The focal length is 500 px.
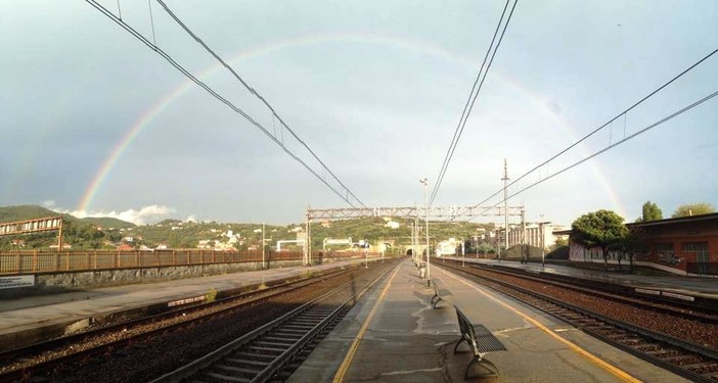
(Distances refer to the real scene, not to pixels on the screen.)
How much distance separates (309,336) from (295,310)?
5.04 m

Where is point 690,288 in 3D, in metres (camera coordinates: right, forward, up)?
(16.73, 25.42, -4.90)

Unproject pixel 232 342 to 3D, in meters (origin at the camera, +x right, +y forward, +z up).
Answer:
(-2.65, 10.59, -3.18)

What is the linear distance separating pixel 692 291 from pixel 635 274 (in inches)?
761

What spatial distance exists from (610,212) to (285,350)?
151 ft

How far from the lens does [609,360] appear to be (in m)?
9.17

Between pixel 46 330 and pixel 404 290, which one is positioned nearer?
pixel 46 330

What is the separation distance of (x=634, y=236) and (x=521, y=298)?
29.1 meters

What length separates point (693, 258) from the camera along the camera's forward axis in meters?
41.3

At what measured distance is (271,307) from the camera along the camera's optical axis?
1894 cm

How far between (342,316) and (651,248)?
4184 cm

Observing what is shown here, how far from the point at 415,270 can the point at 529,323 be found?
4315cm

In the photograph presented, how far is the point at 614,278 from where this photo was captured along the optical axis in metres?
34.6

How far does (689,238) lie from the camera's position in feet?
137

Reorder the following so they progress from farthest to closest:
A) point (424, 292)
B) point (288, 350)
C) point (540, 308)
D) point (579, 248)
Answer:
1. point (579, 248)
2. point (424, 292)
3. point (540, 308)
4. point (288, 350)

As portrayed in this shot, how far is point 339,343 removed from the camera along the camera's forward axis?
1169 cm

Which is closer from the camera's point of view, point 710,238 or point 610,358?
point 610,358

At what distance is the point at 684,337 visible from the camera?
11.3 metres

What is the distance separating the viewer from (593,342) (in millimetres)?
10953

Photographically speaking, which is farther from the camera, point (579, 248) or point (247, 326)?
point (579, 248)

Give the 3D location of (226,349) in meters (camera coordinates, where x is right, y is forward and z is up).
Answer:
(-2.65, 10.07, -3.17)

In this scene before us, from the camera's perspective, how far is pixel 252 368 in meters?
9.40

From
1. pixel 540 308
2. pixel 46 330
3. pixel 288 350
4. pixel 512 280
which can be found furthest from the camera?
pixel 512 280
